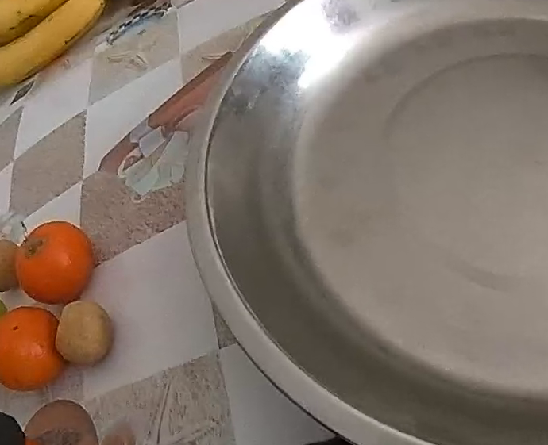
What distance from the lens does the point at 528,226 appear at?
145 millimetres

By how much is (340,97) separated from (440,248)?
84mm

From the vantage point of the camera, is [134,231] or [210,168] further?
[134,231]

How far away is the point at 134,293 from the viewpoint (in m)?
0.195

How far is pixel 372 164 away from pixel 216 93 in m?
0.066

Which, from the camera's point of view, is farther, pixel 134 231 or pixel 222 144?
pixel 134 231

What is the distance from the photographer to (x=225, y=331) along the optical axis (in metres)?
0.168

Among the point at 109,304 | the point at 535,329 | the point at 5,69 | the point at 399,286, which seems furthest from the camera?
the point at 5,69

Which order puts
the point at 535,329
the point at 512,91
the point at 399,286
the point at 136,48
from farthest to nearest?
the point at 136,48 > the point at 512,91 > the point at 399,286 > the point at 535,329

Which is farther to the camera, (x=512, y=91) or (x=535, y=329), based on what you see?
(x=512, y=91)

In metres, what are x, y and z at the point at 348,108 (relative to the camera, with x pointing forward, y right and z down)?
(0.198, 0.029, -0.048)

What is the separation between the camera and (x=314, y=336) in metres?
0.134

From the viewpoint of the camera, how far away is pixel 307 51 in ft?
0.668

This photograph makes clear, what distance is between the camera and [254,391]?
152 mm

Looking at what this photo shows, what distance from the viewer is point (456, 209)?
0.158m

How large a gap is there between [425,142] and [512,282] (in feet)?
0.214

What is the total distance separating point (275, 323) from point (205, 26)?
0.707ft

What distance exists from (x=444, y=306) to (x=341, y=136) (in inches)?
3.22

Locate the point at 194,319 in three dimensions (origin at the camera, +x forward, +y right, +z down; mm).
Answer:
(176, -30, 35)

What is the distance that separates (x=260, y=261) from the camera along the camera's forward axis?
0.154 meters

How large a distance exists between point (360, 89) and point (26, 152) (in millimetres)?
222

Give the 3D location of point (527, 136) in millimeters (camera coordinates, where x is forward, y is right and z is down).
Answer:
(163, 92, -36)

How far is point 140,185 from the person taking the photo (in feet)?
0.747
